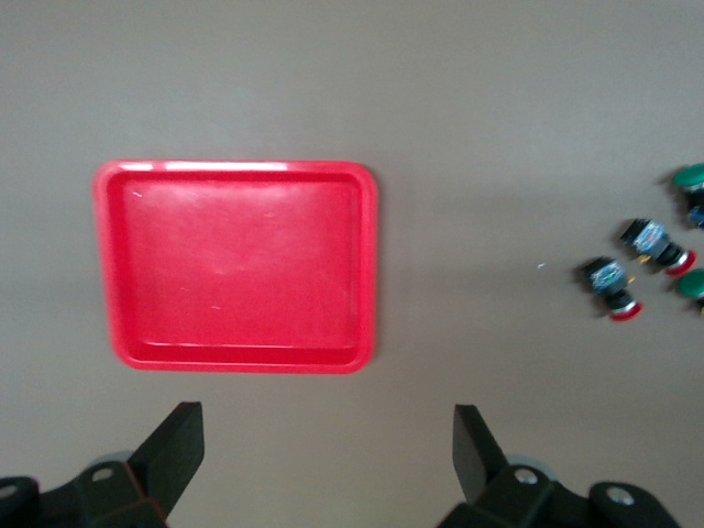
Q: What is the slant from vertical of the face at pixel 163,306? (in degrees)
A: 90
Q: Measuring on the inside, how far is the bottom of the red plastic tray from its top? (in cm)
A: 2.9
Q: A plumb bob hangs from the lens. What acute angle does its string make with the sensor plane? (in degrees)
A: 78
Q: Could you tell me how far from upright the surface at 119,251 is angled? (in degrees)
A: 27
